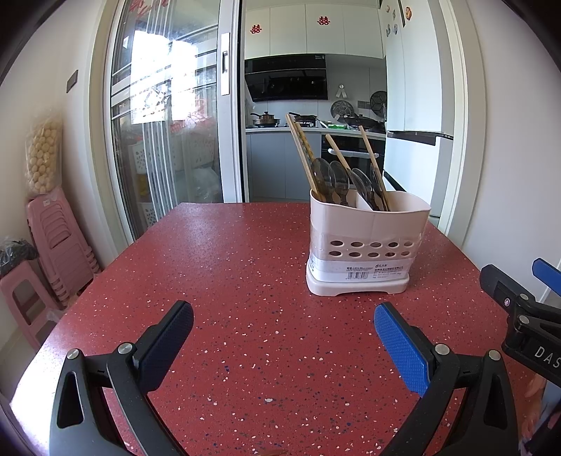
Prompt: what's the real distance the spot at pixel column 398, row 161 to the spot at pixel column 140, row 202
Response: Approximately 1301 mm.

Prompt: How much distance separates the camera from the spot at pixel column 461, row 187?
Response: Approximately 406 mm.

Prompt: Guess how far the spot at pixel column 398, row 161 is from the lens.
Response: Approximately 965 mm.

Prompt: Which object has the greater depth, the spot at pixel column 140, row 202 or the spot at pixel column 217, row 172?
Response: The spot at pixel column 140, row 202.

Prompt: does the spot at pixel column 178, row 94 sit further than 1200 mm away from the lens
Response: No.

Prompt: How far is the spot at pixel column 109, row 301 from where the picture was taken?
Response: Approximately 253 mm.

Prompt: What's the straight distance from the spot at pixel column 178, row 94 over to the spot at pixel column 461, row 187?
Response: Approximately 890 mm.

